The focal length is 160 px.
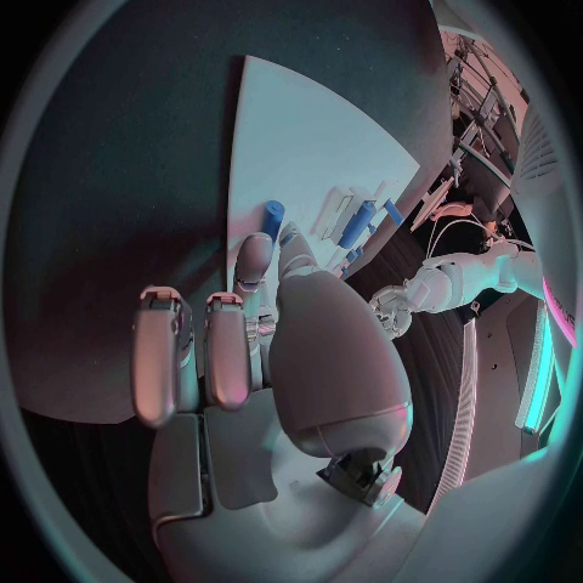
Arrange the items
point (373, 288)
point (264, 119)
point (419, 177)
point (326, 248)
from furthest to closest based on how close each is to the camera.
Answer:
point (373, 288) > point (419, 177) > point (326, 248) > point (264, 119)

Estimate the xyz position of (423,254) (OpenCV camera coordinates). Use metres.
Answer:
(1.909, -0.407, 1.796)

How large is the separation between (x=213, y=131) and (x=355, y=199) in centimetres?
15.2

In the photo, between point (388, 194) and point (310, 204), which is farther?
point (388, 194)

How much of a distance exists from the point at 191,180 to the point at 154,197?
21 millimetres

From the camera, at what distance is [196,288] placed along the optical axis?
0.449 feet

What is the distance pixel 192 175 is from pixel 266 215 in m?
0.054

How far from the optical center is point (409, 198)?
39.5cm

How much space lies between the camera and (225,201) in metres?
0.096

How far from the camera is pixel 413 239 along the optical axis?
1810mm

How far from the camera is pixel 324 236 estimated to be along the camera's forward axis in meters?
0.187

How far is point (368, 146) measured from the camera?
0.127m

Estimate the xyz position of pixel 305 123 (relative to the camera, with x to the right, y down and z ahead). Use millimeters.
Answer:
(12, -84, 82)

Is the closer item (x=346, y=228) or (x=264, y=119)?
(x=264, y=119)

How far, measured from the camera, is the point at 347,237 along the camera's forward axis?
0.656 feet

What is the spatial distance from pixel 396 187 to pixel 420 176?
18.4 cm

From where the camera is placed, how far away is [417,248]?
5.853ft

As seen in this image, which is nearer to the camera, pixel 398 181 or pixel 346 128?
pixel 346 128

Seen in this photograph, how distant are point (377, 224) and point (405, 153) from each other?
0.536 feet

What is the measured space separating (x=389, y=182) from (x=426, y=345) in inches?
66.19

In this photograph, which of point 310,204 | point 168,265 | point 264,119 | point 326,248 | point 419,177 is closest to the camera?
point 264,119

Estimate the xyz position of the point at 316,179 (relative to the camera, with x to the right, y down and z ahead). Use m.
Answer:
(0.025, -0.076, 0.126)

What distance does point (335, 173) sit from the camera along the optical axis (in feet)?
0.439
